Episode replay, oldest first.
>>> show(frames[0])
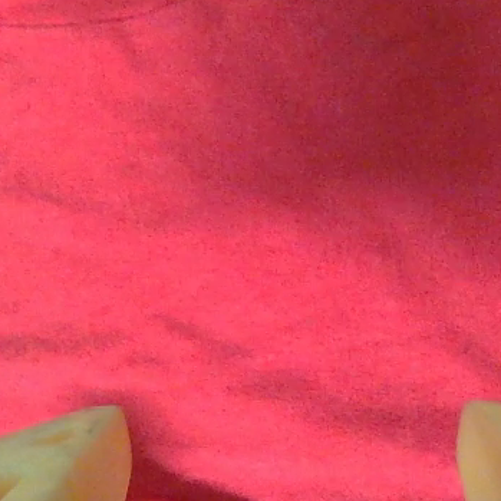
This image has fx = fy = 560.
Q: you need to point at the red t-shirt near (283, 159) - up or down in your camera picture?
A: up
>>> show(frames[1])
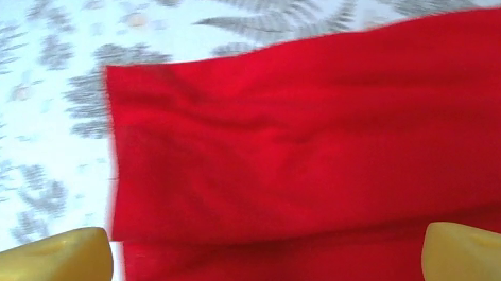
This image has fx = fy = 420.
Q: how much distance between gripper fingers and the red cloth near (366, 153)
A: approximately 13.2cm
